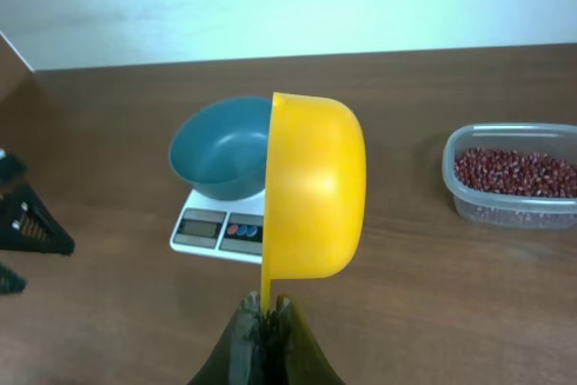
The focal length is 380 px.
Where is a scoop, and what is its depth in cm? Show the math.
Location: (316, 172)
Opposite edges: (309, 276), (321, 98)
Size in pixels = sqrt((321 - 309)**2 + (276 - 98)**2) = 178 px
True size ~ 5.3 cm
Depth = focal length * true size / size in pixels = 380 * 5.3 / 178 = 11.3 cm
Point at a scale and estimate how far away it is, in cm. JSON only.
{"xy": [219, 225], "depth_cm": 52.8}
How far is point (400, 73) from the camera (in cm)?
68.8
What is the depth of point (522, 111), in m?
0.56
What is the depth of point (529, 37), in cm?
64.8
